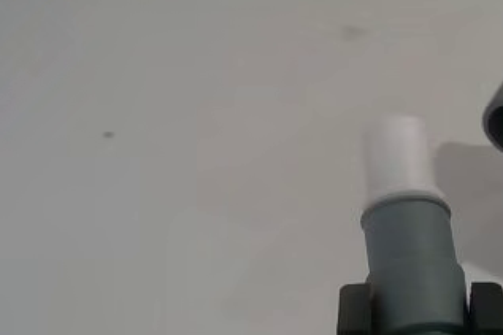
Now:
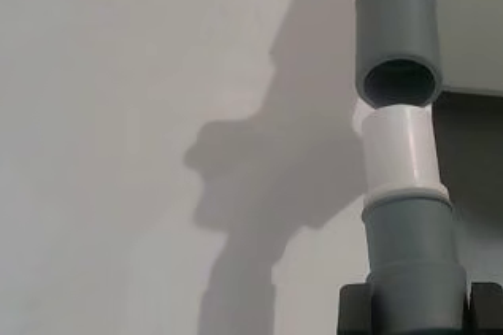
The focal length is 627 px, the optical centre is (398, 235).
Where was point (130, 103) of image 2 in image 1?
[357, 149]
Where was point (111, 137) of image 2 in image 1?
[338, 176]
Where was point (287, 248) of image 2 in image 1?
hidden
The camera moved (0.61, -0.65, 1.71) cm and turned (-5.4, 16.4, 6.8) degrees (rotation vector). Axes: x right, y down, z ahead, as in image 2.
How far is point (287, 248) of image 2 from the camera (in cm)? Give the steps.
Match in image 1: hidden, so can't triangulate
Estimated depth ≈ 33.0 cm
